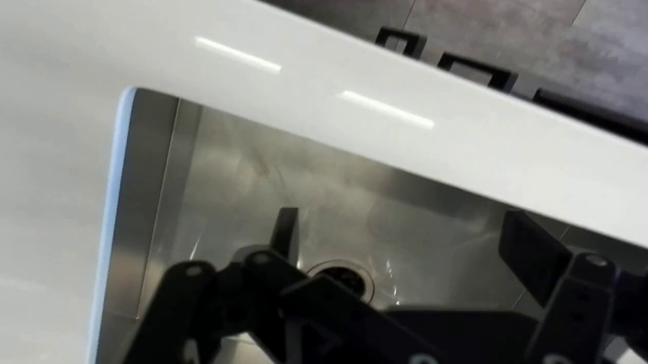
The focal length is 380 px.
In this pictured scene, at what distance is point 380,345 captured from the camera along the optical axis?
72mm

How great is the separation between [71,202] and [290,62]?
0.713 feet

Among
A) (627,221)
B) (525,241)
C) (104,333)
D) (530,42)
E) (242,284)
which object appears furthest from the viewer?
(530,42)

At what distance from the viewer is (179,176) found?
19.54 inches

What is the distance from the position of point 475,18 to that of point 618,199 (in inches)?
36.96

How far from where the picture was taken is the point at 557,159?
1.089ft

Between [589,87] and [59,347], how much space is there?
149.1 centimetres

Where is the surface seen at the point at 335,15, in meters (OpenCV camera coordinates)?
(0.033, -0.485, 1.102)

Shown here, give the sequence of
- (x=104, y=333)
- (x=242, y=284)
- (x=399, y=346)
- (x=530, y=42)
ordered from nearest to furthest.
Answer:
(x=399, y=346), (x=242, y=284), (x=104, y=333), (x=530, y=42)

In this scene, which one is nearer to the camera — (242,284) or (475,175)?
(242,284)

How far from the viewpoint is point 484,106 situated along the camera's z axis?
304 millimetres

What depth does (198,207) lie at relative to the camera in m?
0.52

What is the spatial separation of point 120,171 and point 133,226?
14.5 centimetres

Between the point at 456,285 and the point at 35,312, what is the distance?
546 millimetres

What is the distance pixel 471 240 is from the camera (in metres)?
0.56

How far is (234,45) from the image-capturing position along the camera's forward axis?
10.74 inches

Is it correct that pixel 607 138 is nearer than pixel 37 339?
Yes

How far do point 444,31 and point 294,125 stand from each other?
101.0 centimetres

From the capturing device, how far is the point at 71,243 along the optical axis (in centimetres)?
33.3

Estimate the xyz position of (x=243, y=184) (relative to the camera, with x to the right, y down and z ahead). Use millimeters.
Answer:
(-108, 4, 504)

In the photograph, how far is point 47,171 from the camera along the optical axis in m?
0.30

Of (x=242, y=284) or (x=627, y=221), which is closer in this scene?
(x=242, y=284)

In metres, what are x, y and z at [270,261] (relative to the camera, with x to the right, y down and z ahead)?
(-0.016, 0.024, 0.114)
